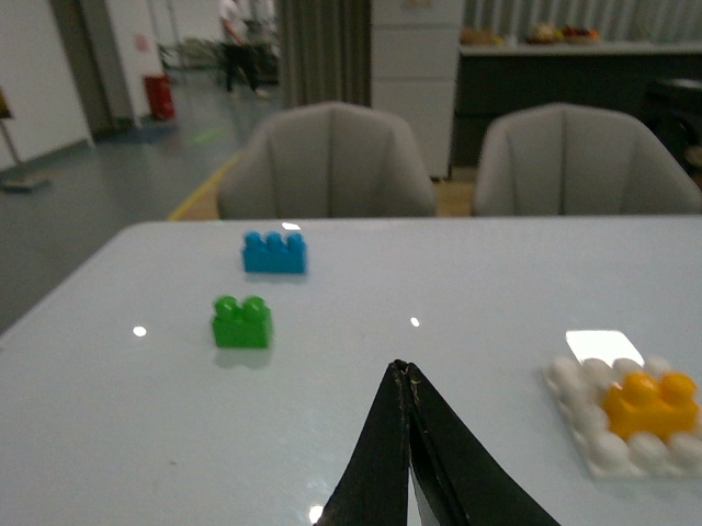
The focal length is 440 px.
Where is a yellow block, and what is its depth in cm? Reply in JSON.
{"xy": [653, 404], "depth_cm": 35.8}
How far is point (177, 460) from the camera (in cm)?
37.9
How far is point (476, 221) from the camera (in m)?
0.84
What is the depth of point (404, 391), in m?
0.09
